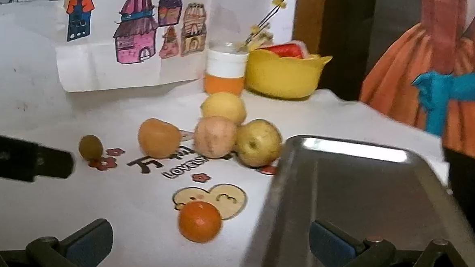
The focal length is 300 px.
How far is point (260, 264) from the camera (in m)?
0.191
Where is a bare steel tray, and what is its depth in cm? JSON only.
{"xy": [370, 190], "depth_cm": 30.6}
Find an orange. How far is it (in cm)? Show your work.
Position in the image: (199, 219)
Opposite edges: (178, 222), (222, 222)
Apparent size = 222 − 178 = 44 px
Real size ≈ 3.2 cm
Depth = focal length × real size ÷ apparent size = 300 × 3.2 ÷ 44 = 21.8 cm
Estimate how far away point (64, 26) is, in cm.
35.5
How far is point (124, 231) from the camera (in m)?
0.223
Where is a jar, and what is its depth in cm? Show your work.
Position in the image: (226, 63)
Opposite edges: (206, 66), (245, 71)
Apparent size = √((245 − 206)² + (71 − 66)²) = 39 px
Real size ≈ 7.7 cm
Depth = focal length × real size ÷ apparent size = 300 × 7.7 ÷ 39 = 59.2 cm
